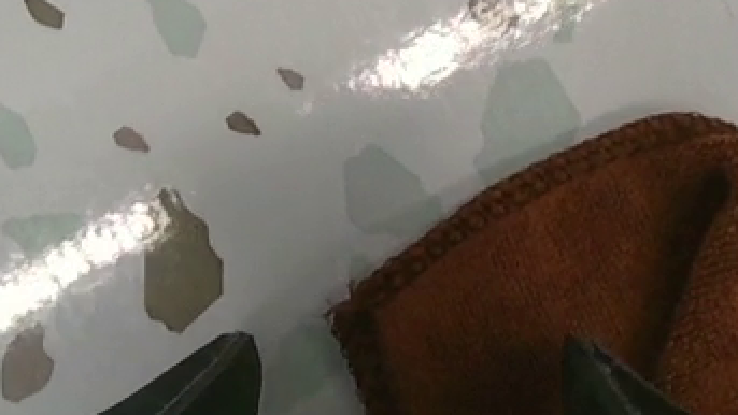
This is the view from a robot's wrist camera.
The gap between the jaw tips and the brown towel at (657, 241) is about 0.050 m.
